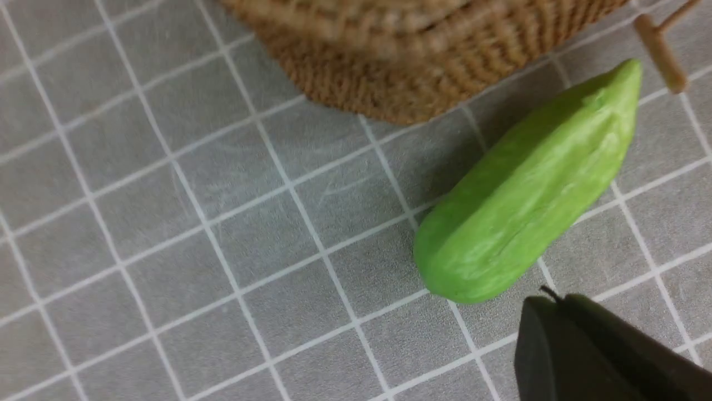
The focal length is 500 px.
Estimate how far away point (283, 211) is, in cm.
25.5
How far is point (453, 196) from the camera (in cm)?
21.1
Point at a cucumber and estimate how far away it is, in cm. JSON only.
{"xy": [537, 180], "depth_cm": 19.2}
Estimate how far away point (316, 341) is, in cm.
25.5
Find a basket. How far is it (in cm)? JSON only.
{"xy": [386, 59], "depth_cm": 14.2}
